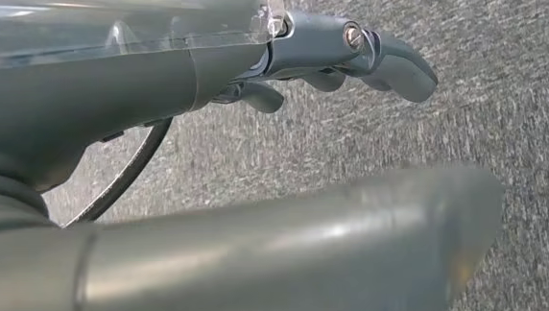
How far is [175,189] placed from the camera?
1.088 metres

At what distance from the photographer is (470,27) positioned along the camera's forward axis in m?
0.651

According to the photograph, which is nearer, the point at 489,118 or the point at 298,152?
the point at 489,118

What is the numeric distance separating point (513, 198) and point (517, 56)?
215 millimetres

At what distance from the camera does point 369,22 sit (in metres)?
0.786

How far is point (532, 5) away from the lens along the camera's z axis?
593mm

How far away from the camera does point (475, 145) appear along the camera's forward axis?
0.608m

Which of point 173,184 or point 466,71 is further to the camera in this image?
point 173,184

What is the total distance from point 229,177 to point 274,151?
141mm

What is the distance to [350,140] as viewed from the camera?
0.764 metres

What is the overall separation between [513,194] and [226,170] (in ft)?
2.011

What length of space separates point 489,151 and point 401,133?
0.151 metres

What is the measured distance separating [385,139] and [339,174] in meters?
0.109

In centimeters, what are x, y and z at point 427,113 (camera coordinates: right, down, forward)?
(25.5, -7.0, 67.2)

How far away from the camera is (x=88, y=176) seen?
4.607 feet

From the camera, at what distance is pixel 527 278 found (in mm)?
523

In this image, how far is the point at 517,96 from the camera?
0.580m

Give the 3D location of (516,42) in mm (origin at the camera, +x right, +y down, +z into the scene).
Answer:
(365, -171, 597)

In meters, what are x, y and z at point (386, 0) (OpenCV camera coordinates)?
(0.209, -0.287, 0.772)

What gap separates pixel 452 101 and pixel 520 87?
102 millimetres

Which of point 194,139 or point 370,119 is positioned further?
point 194,139
